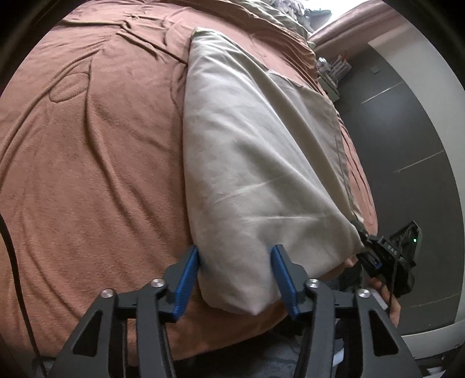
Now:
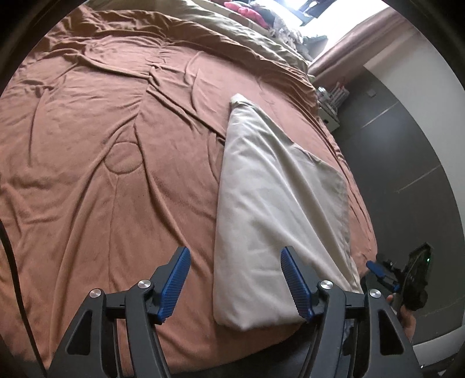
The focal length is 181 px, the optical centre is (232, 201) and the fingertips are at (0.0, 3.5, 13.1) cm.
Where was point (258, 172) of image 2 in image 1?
[232, 88]
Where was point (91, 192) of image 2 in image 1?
[26, 124]
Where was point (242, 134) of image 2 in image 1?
[205, 53]
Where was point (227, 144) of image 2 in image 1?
[190, 66]
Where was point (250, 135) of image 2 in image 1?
[215, 54]
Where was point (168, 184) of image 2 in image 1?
[109, 107]
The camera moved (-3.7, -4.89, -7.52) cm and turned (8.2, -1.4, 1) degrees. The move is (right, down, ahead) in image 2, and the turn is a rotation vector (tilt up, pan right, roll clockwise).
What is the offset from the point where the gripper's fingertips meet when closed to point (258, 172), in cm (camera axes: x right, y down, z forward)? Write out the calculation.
In image 1: (232, 88)
Lens distortion: too large to triangulate
Depth by eye ~ 24.7 cm
Right of the camera ~ 3.6 cm
Down from the camera ~ -4.1 cm
Offset = (right, down, depth) - fingertips = (3.6, -4.1, 24.7) - (0.0, 3.5, 13.1) = (3.6, -7.6, 11.6) cm
Between the fingers? no
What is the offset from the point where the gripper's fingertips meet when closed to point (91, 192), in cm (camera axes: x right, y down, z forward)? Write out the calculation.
In image 1: (26, 124)
Lens distortion: too large to triangulate
Depth by eye ~ 15.6 cm
Right of the camera ~ -15.8 cm
Down from the camera ~ -1.1 cm
Offset = (right, down, depth) - fingertips = (-15.8, -1.1, 15.6) - (0.0, 3.5, 13.1) = (-15.8, -4.6, 2.5) cm
Between the fingers? no
